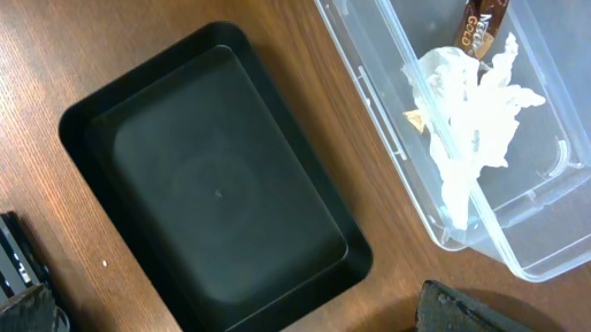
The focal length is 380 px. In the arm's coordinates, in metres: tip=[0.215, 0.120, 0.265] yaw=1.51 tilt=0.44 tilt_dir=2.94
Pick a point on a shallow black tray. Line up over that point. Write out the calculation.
Shallow black tray: pixel (184, 140)
Going straight down, the gripper lands at: (221, 199)
Gap right in the image ≈ -0.037 m
Gap up in the image ≈ 0.058 m
Image right, in the arm's axes = (cos(yaw), sin(yaw)) = (cos(1.51), sin(1.51)) = (0.061, 0.998)
Image up, in the arm's axes = (-sin(yaw), cos(yaw)) = (-0.998, 0.061)
Move = gap right × image right + gap up × image up = -0.037 × (0.061, 0.998) + 0.058 × (-0.998, 0.061) = (-0.060, -0.033) m
New position = tip + move = (0.215, 0.120) + (-0.060, -0.033) = (0.155, 0.087) m
Distance to move = √((-0.060)² + (-0.033)²) = 0.068 m
Lined up before moving (within 0.02 m)? 0.068 ≥ 0.02, so no
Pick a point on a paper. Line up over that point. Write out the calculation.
Paper: pixel (477, 106)
Going straight down, the gripper lands at: (221, 199)
Gap right in the image ≈ 0.232 m
Gap up in the image ≈ 0.091 m
Image right, in the arm's axes = (cos(yaw), sin(yaw)) = (cos(1.51), sin(1.51)) = (0.061, 0.998)
Image up, in the arm's axes = (-sin(yaw), cos(yaw)) = (-0.998, 0.061)
Move = gap right × image right + gap up × image up = 0.232 × (0.061, 0.998) + 0.091 × (-0.998, 0.061) = (-0.077, 0.237) m
New position = tip + move = (0.215, 0.120) + (-0.077, 0.237) = (0.138, 0.357) m
Distance to move = √((-0.077)² + 0.237²) = 0.249 m
Lined up before moving (within 0.02 m)? 0.249 ≥ 0.02, so no
